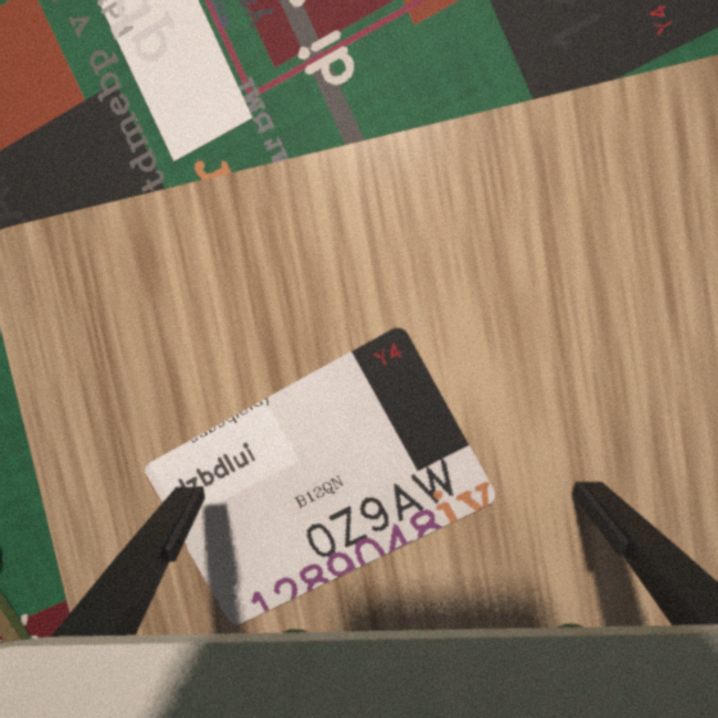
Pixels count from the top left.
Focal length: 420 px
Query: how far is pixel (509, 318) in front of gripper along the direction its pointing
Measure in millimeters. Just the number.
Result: 16
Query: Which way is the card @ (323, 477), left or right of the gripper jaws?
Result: left
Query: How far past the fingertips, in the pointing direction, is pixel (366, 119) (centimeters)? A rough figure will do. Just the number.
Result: 4
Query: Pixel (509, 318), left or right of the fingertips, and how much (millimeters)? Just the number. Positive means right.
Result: 31
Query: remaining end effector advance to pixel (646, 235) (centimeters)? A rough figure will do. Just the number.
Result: 2
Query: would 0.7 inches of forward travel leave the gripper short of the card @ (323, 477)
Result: Nope.
